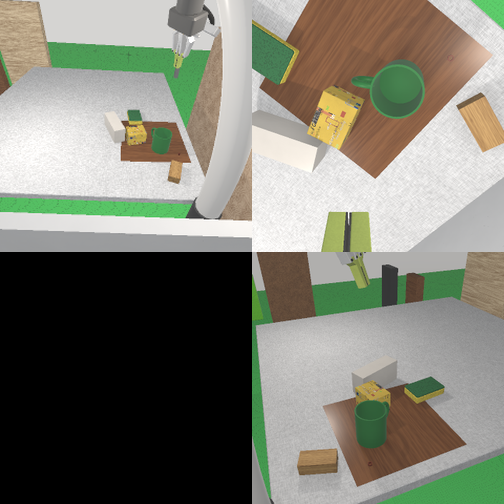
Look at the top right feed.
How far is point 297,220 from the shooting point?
0.601 m

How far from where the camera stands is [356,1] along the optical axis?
1.460 ft

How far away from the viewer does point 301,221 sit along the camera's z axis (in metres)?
0.600

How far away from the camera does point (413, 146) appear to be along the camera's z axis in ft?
1.667

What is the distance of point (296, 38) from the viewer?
476 millimetres

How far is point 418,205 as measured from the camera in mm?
544

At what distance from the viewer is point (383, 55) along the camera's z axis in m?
0.465

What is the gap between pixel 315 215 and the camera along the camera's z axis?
58.9cm
